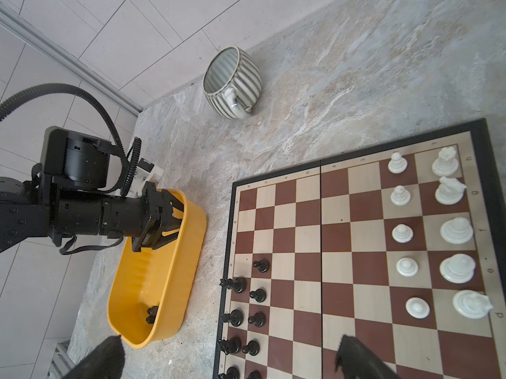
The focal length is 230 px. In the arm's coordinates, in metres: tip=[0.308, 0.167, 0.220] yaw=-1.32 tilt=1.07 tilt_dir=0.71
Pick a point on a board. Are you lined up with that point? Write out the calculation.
Board: at (315, 215)
Going straight down, the gripper lands at: (345, 339)
Error right in the picture ≈ -0.008 m
Error up in the picture ≈ 0.128 m
Picture right, in the arm's axes = (cos(yaw), sin(yaw)) = (cos(-1.32), sin(-1.32)) = (0.248, -0.969)
Picture up, in the arm's axes = (-sin(yaw), cos(yaw)) = (0.969, 0.248)
Move = error right * picture right + error up * picture up = -0.008 * (0.248, -0.969) + 0.128 * (0.969, 0.248) = (0.122, 0.039) m
Goal = tip + move = (0.308, 0.167) + (0.122, 0.039) = (0.430, 0.206) m
Length of the move = sqrt(0.122^2 + 0.039^2) = 0.128 m
Lined up (within 0.02 m)? 0.128 >= 0.02, so no
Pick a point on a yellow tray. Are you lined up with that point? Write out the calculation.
Yellow tray: at (155, 274)
Going straight down, the gripper lands at: (345, 339)
Error right in the picture ≈ -0.345 m
Error up in the picture ≈ 0.111 m
Picture right, in the arm's axes = (cos(yaw), sin(yaw)) = (cos(-1.32), sin(-1.32)) = (0.248, -0.969)
Picture up, in the arm's axes = (-sin(yaw), cos(yaw)) = (0.969, 0.248)
Move = error right * picture right + error up * picture up = -0.345 * (0.248, -0.969) + 0.111 * (0.969, 0.248) = (0.022, 0.362) m
Goal = tip + move = (0.308, 0.167) + (0.022, 0.362) = (0.330, 0.529) m
Length of the move = sqrt(0.022^2 + 0.362^2) = 0.363 m
Lined up (within 0.02 m)? 0.363 >= 0.02, so no
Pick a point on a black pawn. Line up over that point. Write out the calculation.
Black pawn: at (251, 348)
Going straight down, the gripper lands at: (345, 339)
Error right in the picture ≈ -0.106 m
Error up in the picture ≈ -0.009 m
Picture right, in the arm's axes = (cos(yaw), sin(yaw)) = (cos(-1.32), sin(-1.32)) = (0.248, -0.969)
Picture up, in the arm's axes = (-sin(yaw), cos(yaw)) = (0.969, 0.248)
Move = error right * picture right + error up * picture up = -0.106 * (0.248, -0.969) + (-0.009) * (0.969, 0.248) = (-0.035, 0.100) m
Goal = tip + move = (0.308, 0.167) + (-0.035, 0.100) = (0.273, 0.267) m
Length of the move = sqrt((-0.035)^2 + 0.100^2) = 0.106 m
Lined up to begin with (within 0.02 m)? 0.106 >= 0.02, so no
